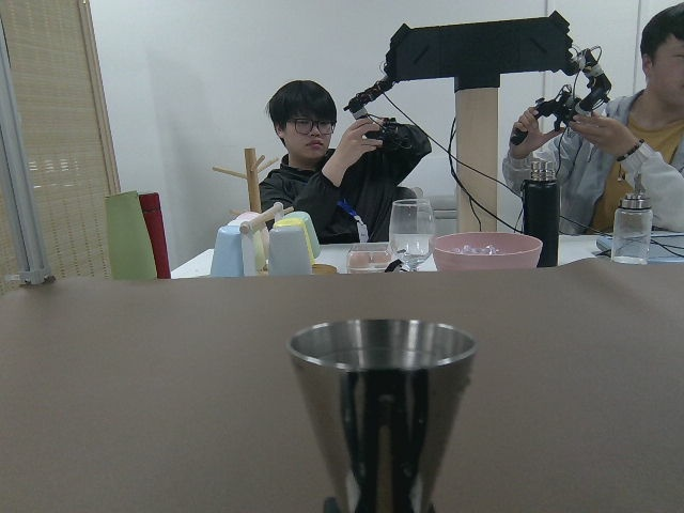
Query: Find the distance between pixel [121, 317] and the camera. I need it in centimeters.
Result: 61.2 cm.
Query: Would you say pixel [314, 304] sits under 40 cm away from the camera?
Result: No.
Query: How far does the camera sit from pixel [513, 325] (centimeters)?
Result: 51.3 cm.
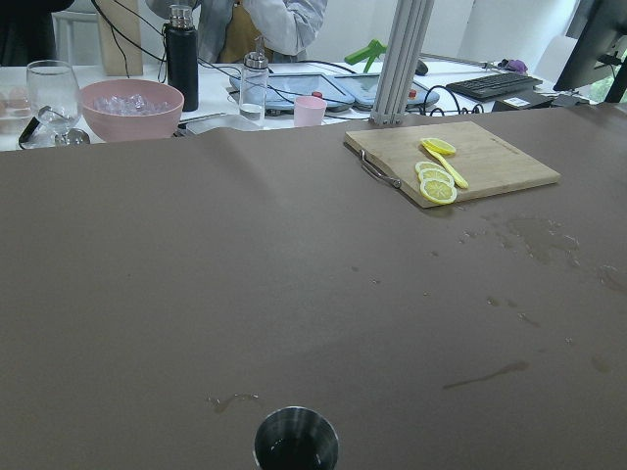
Query: Find the distance between pixel [369, 454] and the camera. I need it in centimeters.
Result: 37.0 cm.
Query: Would you say pixel [108, 250] sits under 76 cm away from the camera?
Result: Yes.
Query: How far does the camera sit from pixel [445, 66] (centimeters)?
Result: 179.2 cm.
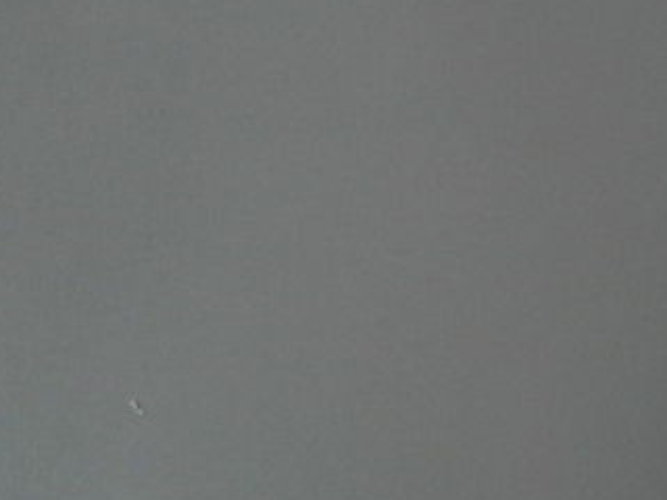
Query: Find the distance between pixel [515, 480] and the camera. I need it in centimeters.
Result: 40.1 cm.
Query: Would you say pixel [359, 38] sits under 25 cm away from the camera?
Result: No.
Query: How far does the camera sit from pixel [476, 390] (centimeters)?
Result: 40.2 cm.
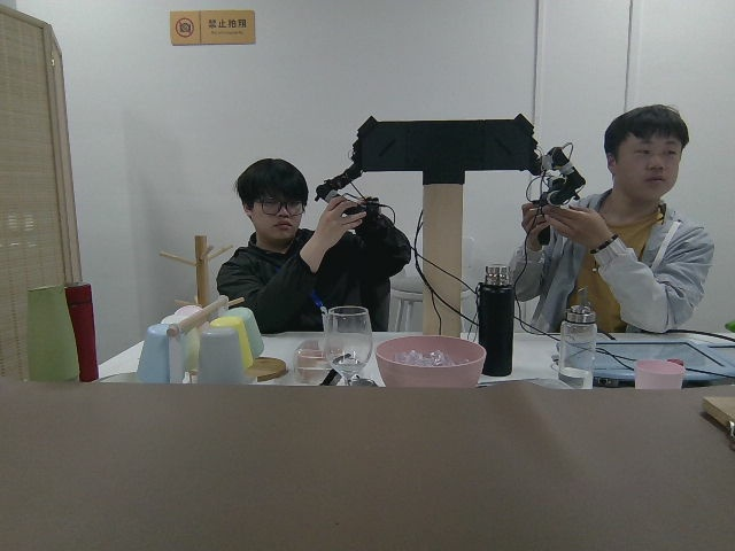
Query: Find the distance between pixel [285, 308] and the camera. I need it in centimeters.
Result: 139.9 cm.
Query: Would you say pixel [365, 220] sits under 88 cm away from the camera?
Result: No.
Query: How far does the camera sit from pixel [325, 229] (centimeters)?
Result: 132.8 cm.
